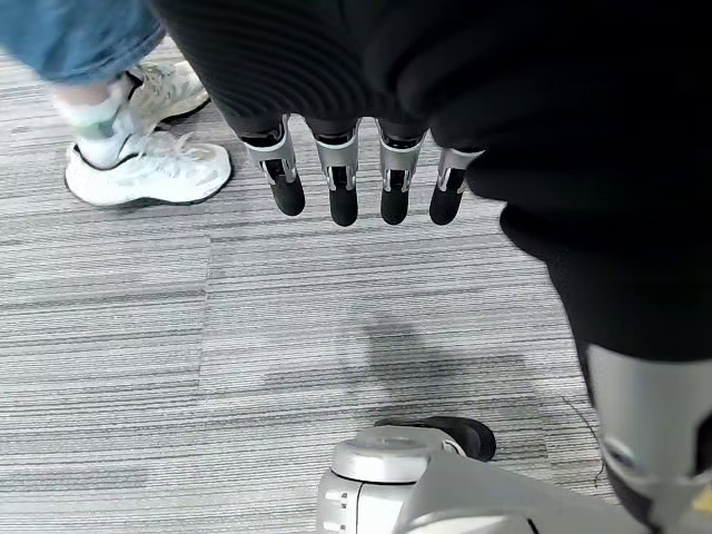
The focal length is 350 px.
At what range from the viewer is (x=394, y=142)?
0.551 ft

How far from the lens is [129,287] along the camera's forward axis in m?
0.56

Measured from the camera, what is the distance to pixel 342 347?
52.3cm

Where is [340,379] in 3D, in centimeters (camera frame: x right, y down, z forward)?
(-3.3, 13.6, 50.9)

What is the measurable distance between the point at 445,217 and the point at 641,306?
176 millimetres

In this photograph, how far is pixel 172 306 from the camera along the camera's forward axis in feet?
1.80

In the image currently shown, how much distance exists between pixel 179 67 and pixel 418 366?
73.0 centimetres

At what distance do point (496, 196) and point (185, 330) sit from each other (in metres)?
0.56

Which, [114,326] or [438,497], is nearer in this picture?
[438,497]

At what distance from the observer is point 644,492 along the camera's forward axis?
4.08 inches

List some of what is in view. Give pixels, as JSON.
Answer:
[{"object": "grey carpet", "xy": [278, 334]}]

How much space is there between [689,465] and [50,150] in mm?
914

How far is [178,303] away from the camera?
54.9 centimetres

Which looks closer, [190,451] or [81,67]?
[81,67]

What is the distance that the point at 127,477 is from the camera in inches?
18.87

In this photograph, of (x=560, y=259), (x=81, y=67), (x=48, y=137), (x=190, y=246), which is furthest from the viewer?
(x=48, y=137)

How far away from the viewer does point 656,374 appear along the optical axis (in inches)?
3.28

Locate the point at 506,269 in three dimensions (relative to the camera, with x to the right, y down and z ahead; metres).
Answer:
(0.228, -0.028, 0.555)
